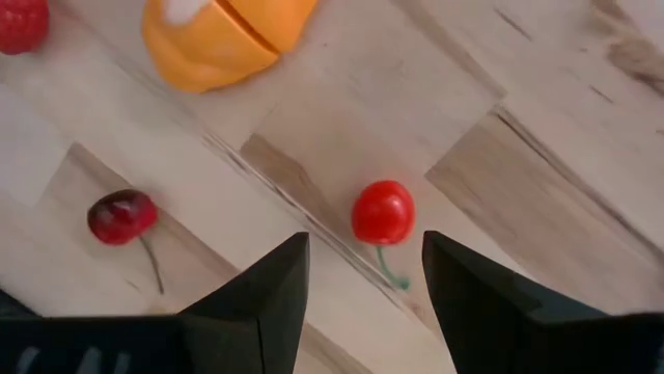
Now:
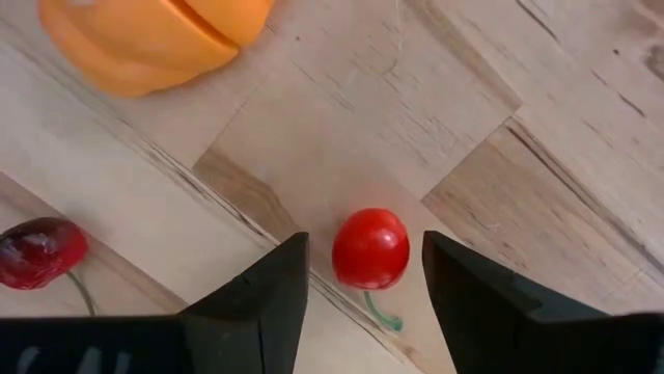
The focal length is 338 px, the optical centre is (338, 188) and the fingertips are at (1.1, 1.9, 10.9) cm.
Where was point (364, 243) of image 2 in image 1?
[377, 207]
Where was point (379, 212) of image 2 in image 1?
[389, 183]
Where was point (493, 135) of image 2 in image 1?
[483, 119]
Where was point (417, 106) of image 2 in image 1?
[420, 97]
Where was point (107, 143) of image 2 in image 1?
[174, 131]
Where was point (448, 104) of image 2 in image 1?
[445, 95]
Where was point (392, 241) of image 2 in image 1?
[400, 205]
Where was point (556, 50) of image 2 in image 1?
[532, 49]
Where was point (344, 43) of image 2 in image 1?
[361, 47]
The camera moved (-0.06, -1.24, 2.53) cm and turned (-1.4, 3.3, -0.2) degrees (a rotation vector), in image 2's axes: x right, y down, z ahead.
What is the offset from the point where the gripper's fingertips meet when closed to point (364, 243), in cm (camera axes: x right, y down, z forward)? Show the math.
Match in image 1: (377, 207)
Lens distortion: small
With the camera's turn undone = (377, 207) rotated by (1.4, -3.3, 0.2) degrees = (357, 199)
Parallax in y = 199 - 243 = -44 px
Pixels from centre = 199 - 188 = 11 px
Depth = (focal length · move down - pixels from centre · move ahead) / parallax = (338 · (-1.24) - 11 · 2.53) / (-44) = (-419.12 - 27.83) / (-44) = -446.95 / (-44) = 10.2 cm
Right of the camera = (x - centre x) · depth / focal length = (364 - 338) · 10.2 / 338 = 0.8 cm
Down from the camera = (y - centre y) · depth / focal length = (243 - 188) · 10.2 / 338 = 1.7 cm
From the fingertips = (right, down, depth) - fingertips = (0.8, 1.7, 10.2) - (1.1, 1.9, 10.9) = (-0.3, -0.2, -0.7) cm
If I closed now, would that point be between the fingertips? yes
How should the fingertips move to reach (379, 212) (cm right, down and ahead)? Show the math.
Match in image 1: (389, 183)
Lens distortion: small
With the camera's turn undone = (389, 183) rotated by (1.4, -3.3, 0.2) degrees = (369, 175)
Parallax in y = 175 - 212 = -37 px
Pixels from centre = 175 - 188 = -13 px
Depth = (focal length · move down - pixels from centre · move ahead) / parallax = (338 · (-1.24) - (-13) · 2.53) / (-37) = (-419.12 - (-32.89)) / (-37) = -386.23 / (-37) = 10.4 cm
Right of the camera = (x - centre x) · depth / focal length = (379 - 338) · 10.4 / 338 = 1.3 cm
Down from the camera = (y - centre y) · depth / focal length = (212 - 188) · 10.4 / 338 = 0.7 cm
From the fingertips = (right, down, depth) - fingertips = (1.3, 0.7, 10.4) - (1.1, 1.9, 10.9) = (0.2, -1.2, -0.5) cm
If I closed now, would that point be between the fingertips? maybe
